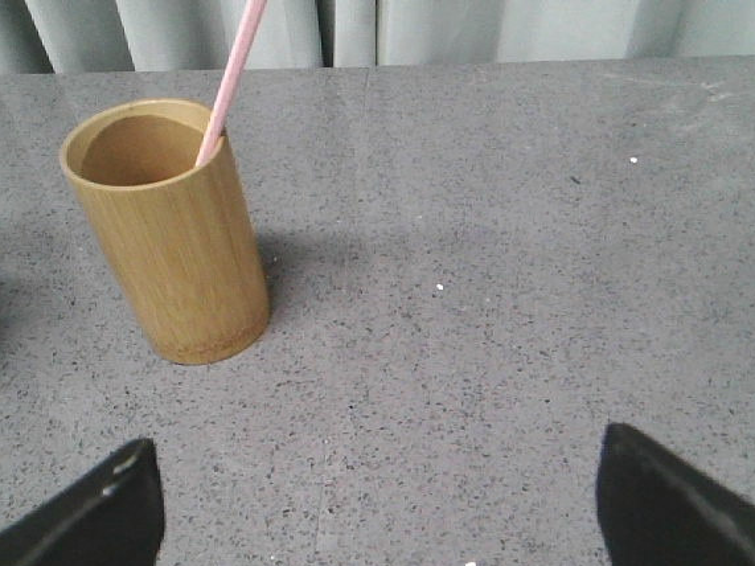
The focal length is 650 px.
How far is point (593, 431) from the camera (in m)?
0.342
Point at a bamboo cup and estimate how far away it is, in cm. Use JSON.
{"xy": [175, 233], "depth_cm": 31.0}
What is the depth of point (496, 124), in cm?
55.0
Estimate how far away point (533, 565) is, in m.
0.296
